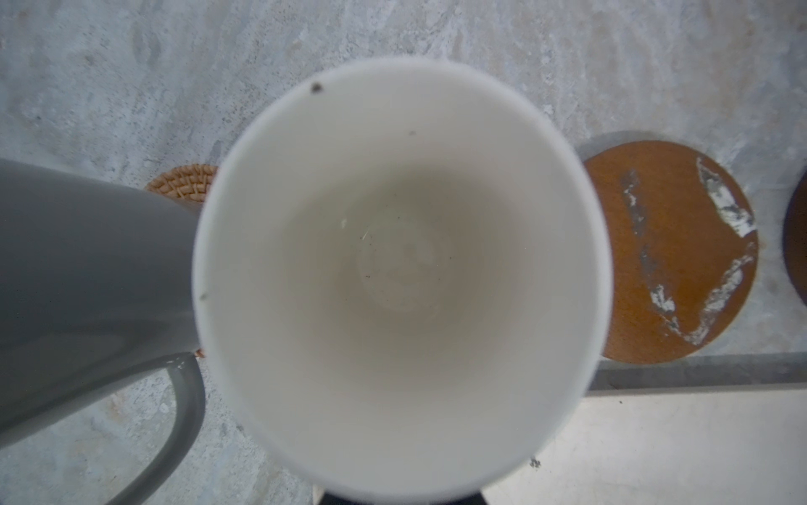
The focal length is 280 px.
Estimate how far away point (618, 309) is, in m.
0.149
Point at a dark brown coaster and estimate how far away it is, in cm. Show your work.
Position in the image: (679, 216)
Opposite edges: (665, 142), (686, 354)
Size in pixels = sqrt((686 - 665)^2 + (354 - 142)^2) = 213 px
Physical size: about 10.4 cm
Distance = focal length * physical size / size in pixels = 280 * 10.4 / 213 = 13.7 cm
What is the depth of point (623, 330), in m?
0.149
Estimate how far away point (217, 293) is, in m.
0.060
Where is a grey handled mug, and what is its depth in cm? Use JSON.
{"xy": [96, 249], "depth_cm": 8.1}
